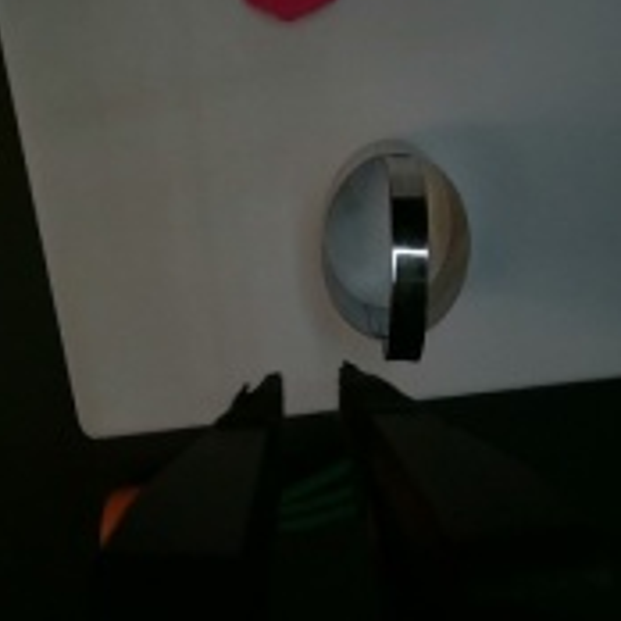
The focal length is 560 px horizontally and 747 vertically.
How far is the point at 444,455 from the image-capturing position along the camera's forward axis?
0.315 ft

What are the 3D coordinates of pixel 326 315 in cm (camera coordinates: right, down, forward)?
(0.7, 0.2, 25.7)

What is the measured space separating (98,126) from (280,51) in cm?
8.2

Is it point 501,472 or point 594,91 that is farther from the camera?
point 594,91

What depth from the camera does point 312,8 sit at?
8.99 inches

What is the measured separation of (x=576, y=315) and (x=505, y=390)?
0.128 feet

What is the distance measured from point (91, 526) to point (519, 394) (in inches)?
8.51

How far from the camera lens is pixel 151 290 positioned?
25.5cm

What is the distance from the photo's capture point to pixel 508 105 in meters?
0.236

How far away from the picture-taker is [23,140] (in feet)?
0.790

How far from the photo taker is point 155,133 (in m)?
0.241

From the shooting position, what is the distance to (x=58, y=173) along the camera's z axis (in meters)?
0.243

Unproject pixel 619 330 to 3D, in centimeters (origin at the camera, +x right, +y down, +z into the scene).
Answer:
(13.6, 0.7, 25.2)

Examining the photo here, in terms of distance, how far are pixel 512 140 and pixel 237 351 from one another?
138 mm

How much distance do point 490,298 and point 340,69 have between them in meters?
0.100

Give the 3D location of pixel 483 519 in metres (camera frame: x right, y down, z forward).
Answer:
(0.024, 0.022, 0.078)

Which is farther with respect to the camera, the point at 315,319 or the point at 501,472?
the point at 315,319

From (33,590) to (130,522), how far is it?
10.15 inches

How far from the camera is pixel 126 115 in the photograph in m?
0.239

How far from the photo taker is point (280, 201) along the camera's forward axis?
0.812ft
